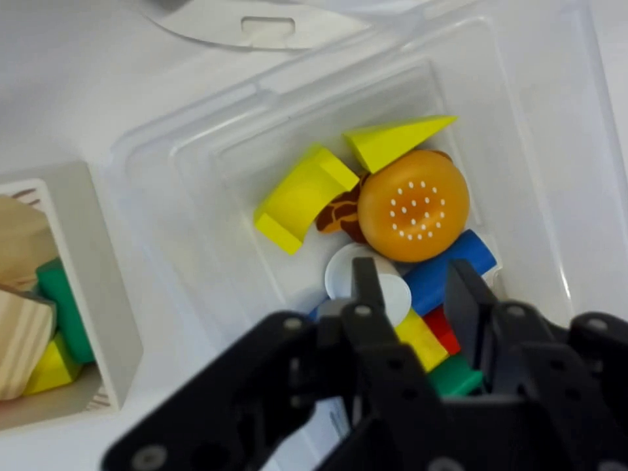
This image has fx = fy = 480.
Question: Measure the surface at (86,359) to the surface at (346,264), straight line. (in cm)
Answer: 17

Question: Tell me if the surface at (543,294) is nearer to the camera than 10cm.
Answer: Nope.

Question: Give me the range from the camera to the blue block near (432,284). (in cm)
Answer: 30

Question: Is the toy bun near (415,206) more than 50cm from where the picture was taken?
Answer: Nope.

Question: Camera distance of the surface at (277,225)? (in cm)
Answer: 27

